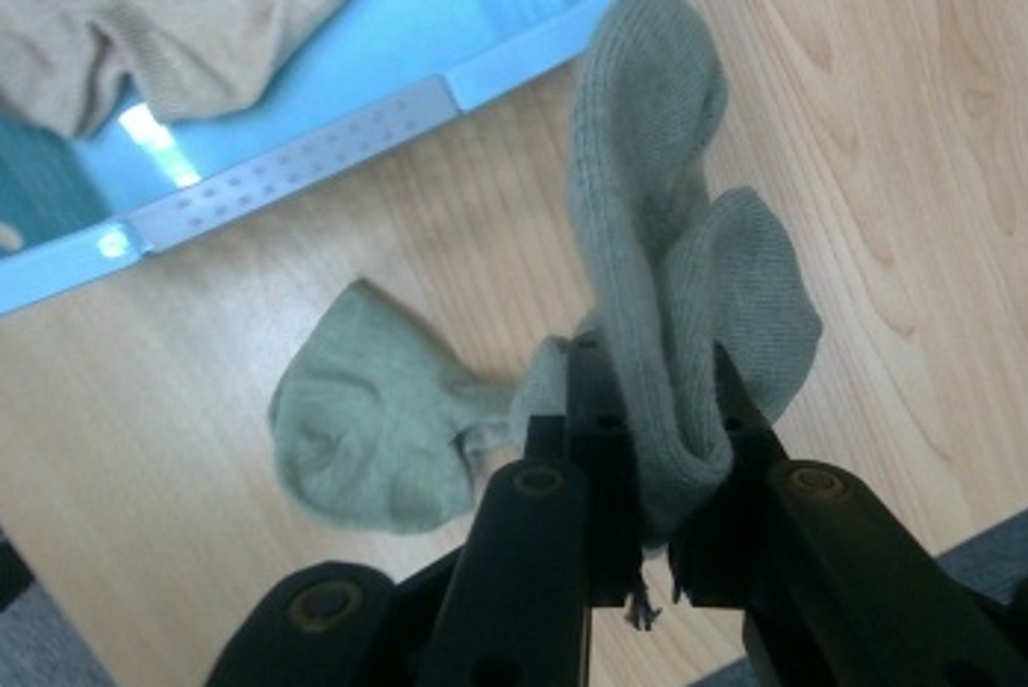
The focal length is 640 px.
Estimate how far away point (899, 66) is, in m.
0.26
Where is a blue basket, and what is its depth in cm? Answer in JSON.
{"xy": [72, 207], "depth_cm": 21.0}
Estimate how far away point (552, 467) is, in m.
0.08
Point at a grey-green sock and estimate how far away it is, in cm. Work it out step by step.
Location: (381, 405)
Opposite edges: (318, 514), (444, 350)
Apparent size = sqrt((444 - 318)**2 + (514 - 350)**2) = 207 px
Actual size ~ 7.2 cm
Depth = focal length * actual size / apparent size = 640 * 7.2 / 207 = 22.3 cm
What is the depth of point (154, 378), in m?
0.23
